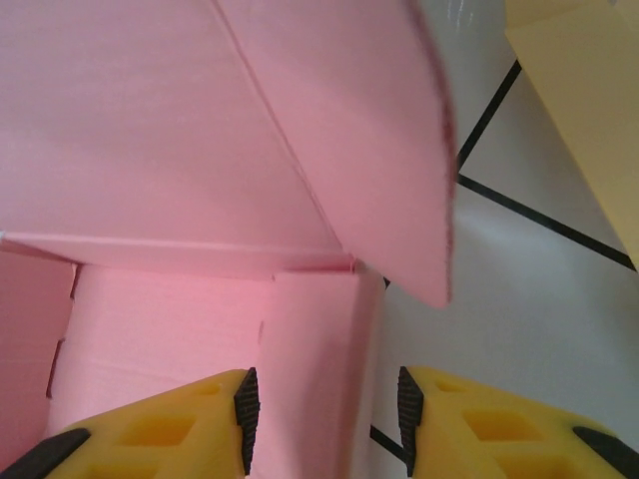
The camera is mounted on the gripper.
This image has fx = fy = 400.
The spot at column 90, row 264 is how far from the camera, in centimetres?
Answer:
The range from the camera to the spot at column 90, row 264 is 18.6 cm.
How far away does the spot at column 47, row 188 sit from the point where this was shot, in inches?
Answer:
From the lens, the spot at column 47, row 188 is about 4.4 in away.
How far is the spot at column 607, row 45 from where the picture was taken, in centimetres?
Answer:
Along the camera's viewing axis, the spot at column 607, row 45 is 13.7 cm out.
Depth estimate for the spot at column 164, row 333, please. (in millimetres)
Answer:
Relative to the camera, the spot at column 164, row 333 sits at a depth of 170 mm.
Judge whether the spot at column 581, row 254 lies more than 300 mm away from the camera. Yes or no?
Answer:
no
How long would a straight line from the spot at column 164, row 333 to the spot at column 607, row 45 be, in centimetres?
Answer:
The Euclidean distance from the spot at column 164, row 333 to the spot at column 607, row 45 measures 20.3 cm.
